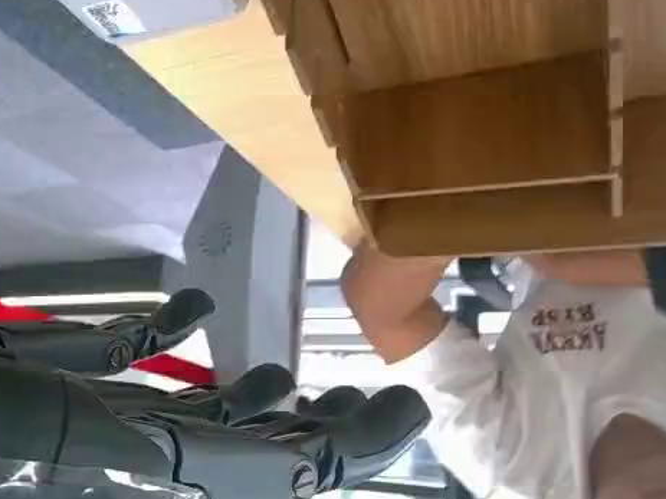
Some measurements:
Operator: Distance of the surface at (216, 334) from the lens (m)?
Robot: Estimated at 1.564m.
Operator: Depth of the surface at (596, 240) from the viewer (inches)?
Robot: The camera is 10.1in from the surface at (596, 240).
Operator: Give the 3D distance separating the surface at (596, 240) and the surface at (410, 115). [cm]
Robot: 9.0cm or so.
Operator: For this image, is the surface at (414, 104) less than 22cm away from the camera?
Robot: No
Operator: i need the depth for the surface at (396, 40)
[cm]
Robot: Roughly 26.4cm.
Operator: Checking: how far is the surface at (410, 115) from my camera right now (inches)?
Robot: Somewhere near 10.8in.
